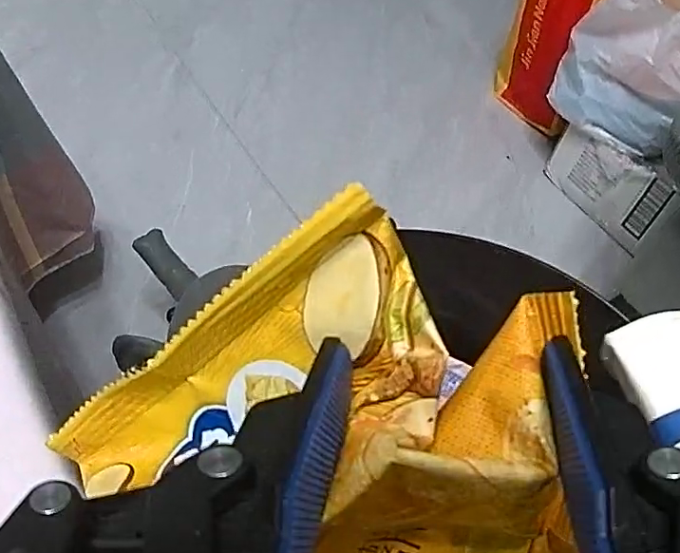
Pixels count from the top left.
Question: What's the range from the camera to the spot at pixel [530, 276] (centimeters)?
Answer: 24.7 cm

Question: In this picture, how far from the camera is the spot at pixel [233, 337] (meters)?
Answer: 0.135 m

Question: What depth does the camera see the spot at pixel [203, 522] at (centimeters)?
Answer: 7.0 cm

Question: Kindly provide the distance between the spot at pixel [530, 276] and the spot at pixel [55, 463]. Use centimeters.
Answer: 20.3 cm

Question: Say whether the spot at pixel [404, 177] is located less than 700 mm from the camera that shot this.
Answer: No

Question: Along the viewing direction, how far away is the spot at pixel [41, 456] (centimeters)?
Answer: 16.5 cm

